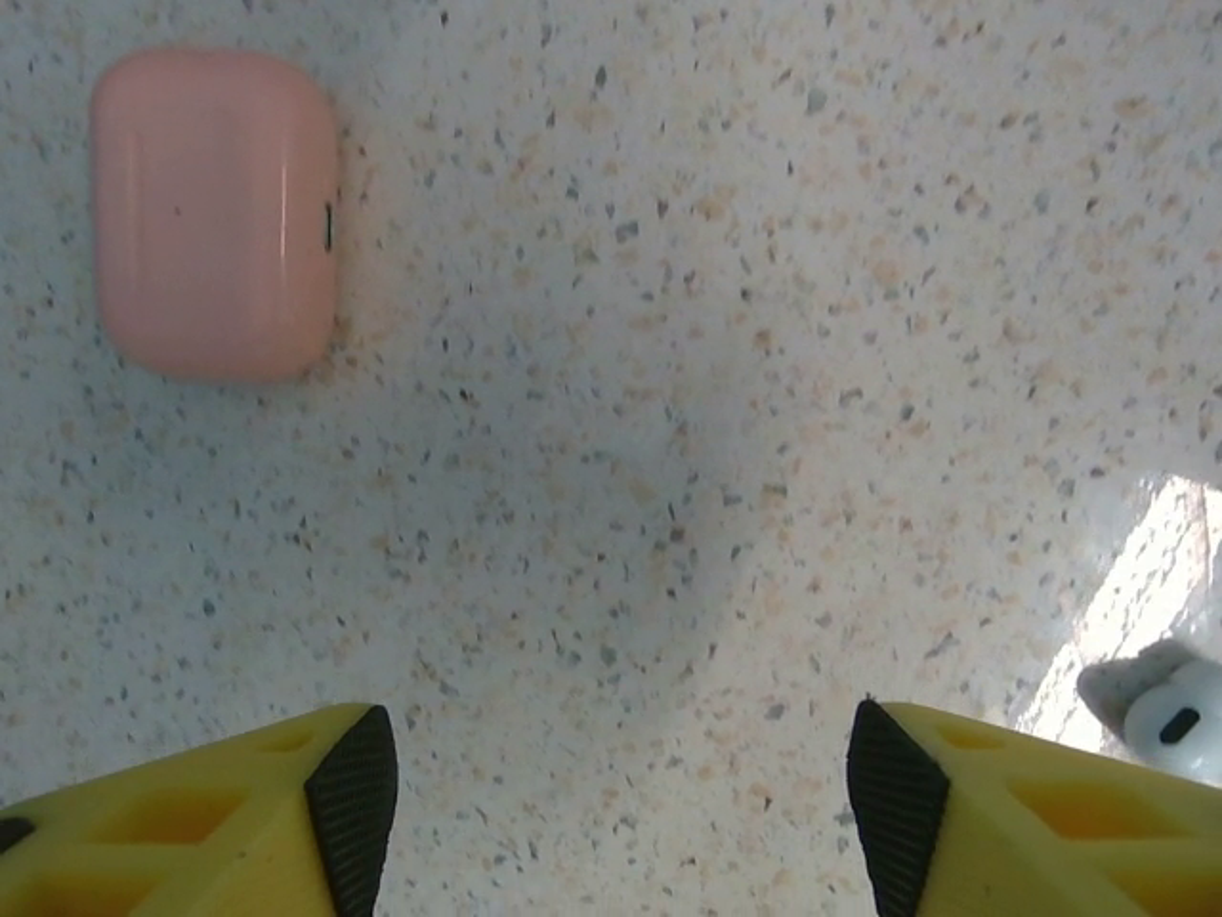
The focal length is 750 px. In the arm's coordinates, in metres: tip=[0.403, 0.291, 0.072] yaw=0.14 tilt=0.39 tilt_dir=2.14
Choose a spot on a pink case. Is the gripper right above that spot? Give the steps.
Pink case: at (214, 142)
Going straight down, the gripper lands at: (672, 608)
Error right in the picture ~ -0.076 m
Error up in the picture ~ 0.087 m
Picture right, in the arm's axes = (cos(yaw), sin(yaw)) = (cos(0.14), sin(0.14)) = (0.990, 0.140)
Picture up, in the arm's axes = (-sin(yaw), cos(yaw)) = (-0.140, 0.990)
Move = error right * picture right + error up * picture up = -0.076 * (0.990, 0.140) + 0.087 * (-0.140, 0.990) = (-0.087, 0.075) m
New position = tip + move = (0.403, 0.291) + (-0.087, 0.075) = (0.316, 0.366) m
Distance to move = sqrt((-0.087)**2 + 0.075**2) = 0.115 m
Lined up (within 0.02 m)? 0.115 >= 0.02, so no
